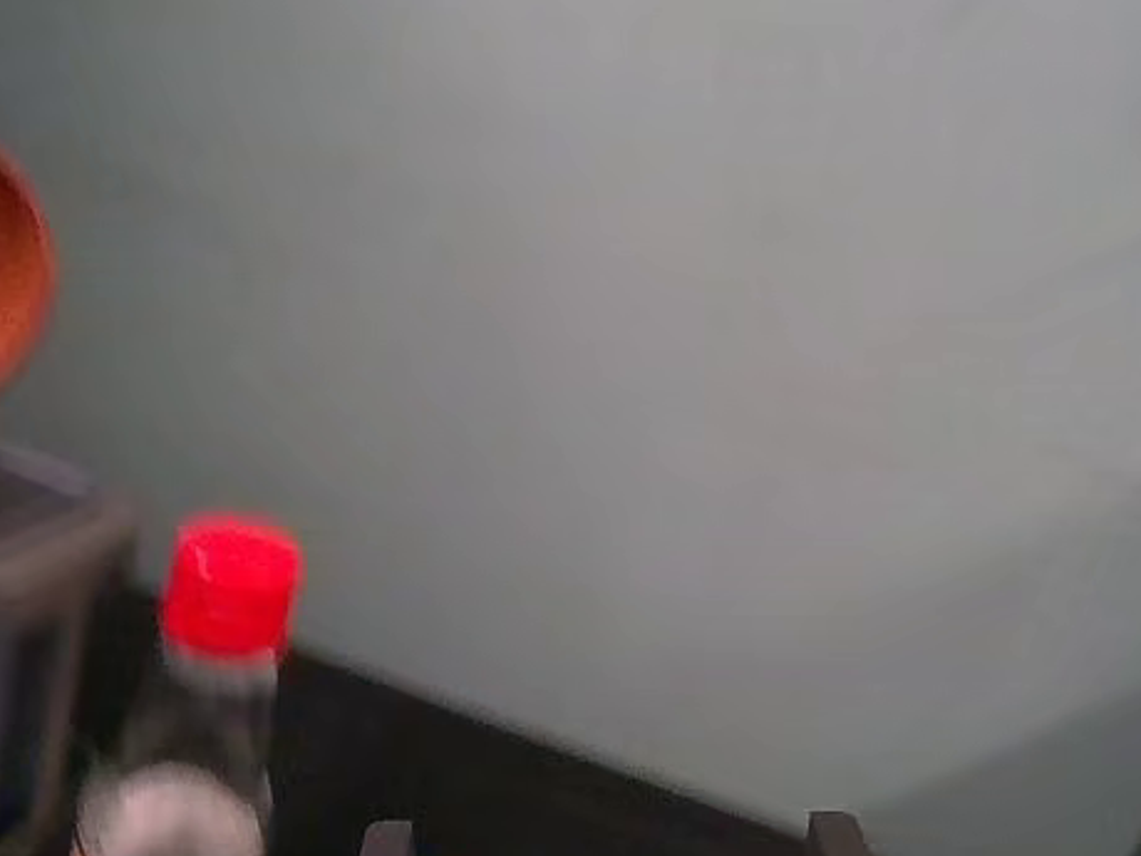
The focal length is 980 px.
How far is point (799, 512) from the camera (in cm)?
75.4
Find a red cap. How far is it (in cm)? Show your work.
Location: (234, 566)
Opposite edges: (172, 573), (291, 599)
Size in pixels = √((291 − 172)² + (599 − 573)²) = 122 px
Real size ≈ 2.7 cm
Depth = focal length × real size / size in pixels = 980 × 2.7 / 122 = 21.7 cm
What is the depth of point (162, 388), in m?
0.80
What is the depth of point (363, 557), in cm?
82.2
